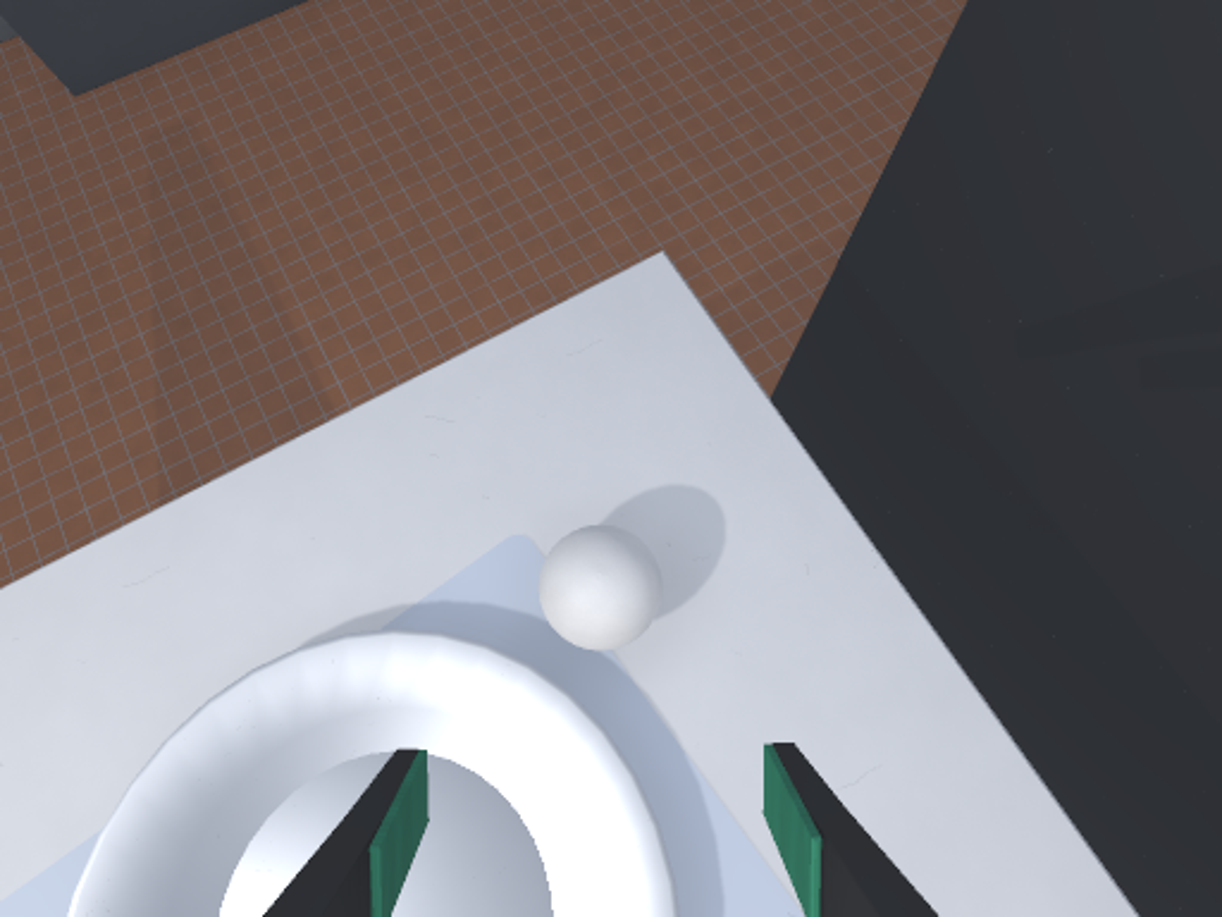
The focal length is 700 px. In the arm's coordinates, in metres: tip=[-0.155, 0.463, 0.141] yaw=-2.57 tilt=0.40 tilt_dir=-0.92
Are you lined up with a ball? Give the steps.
Ball: at (600, 588)
Where the gripper would land: (612, 729)
Error right in the picture ≈ -0.003 m
Error up in the picture ≈ 0.062 m
Picture right, in the arm's axes = (cos(yaw), sin(yaw)) = (cos(-2.57), sin(-2.57)) = (-0.841, -0.541)
Picture up, in the arm's axes = (-sin(yaw), cos(yaw)) = (0.541, -0.841)
Move = error right · picture right + error up · picture up = -0.003 · (-0.841, -0.541) + 0.062 · (0.541, -0.841) = (0.036, -0.051) m
Goal = tip + move = (-0.155, 0.463) + (0.036, -0.051) = (-0.119, 0.412) m
Length of the move = √(0.036² + (-0.051)²) = 0.062 m
Lined up (within 0.02 m)? 0.062 ≥ 0.02, so no
